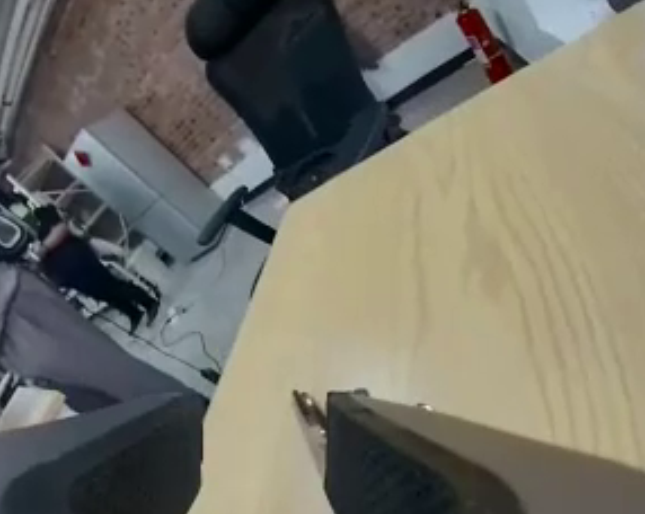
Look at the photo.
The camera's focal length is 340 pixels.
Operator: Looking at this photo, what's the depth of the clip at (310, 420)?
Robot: 24.1 cm
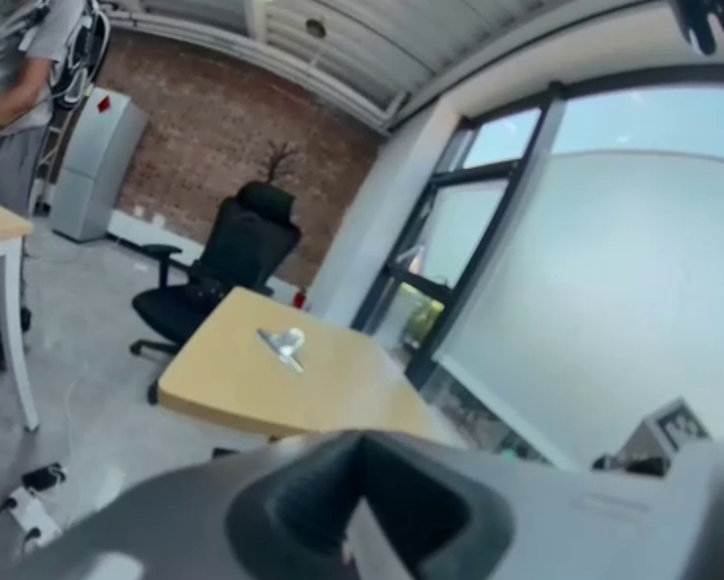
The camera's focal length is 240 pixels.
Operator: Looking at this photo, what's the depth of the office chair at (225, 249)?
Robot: 126.4 cm
